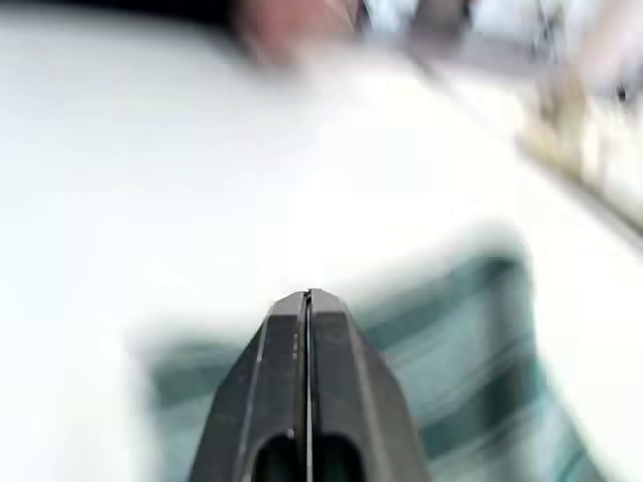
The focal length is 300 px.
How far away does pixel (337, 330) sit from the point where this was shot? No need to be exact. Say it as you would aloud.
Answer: seven centimetres
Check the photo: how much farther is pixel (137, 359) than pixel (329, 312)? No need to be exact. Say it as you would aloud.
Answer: five centimetres
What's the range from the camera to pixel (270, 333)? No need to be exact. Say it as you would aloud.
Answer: seven centimetres
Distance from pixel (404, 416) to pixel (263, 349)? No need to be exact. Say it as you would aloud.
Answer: three centimetres
